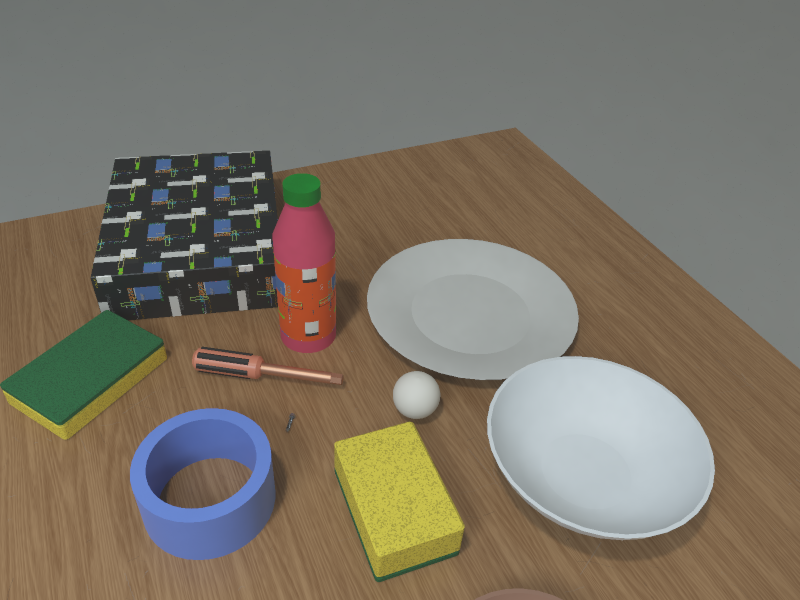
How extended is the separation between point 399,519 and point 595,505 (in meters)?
0.159

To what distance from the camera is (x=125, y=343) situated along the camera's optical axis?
61.5cm

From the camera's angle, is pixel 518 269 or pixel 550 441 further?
pixel 518 269

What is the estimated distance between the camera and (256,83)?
10.132ft

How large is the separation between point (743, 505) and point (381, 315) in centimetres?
34.2

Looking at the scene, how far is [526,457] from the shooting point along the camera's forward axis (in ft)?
1.864

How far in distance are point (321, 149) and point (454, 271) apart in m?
2.047

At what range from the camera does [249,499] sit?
479 mm

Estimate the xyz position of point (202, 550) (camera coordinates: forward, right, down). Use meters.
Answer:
(0.488, -0.136, 0.172)

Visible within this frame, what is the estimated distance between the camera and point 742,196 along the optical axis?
258.9cm

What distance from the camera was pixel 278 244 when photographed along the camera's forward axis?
1.907 feet

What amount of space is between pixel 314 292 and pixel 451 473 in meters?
0.189

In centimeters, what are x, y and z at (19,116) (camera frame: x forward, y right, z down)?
(275.9, -148.0, -71.4)

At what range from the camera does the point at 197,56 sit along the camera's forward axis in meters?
3.270

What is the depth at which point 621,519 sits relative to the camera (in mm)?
529

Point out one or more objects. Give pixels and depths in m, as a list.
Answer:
- sponge (397, 501): 0.496 m
- box (187, 236): 0.684 m

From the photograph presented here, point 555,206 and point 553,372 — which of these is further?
point 555,206

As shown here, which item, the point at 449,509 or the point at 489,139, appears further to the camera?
the point at 489,139
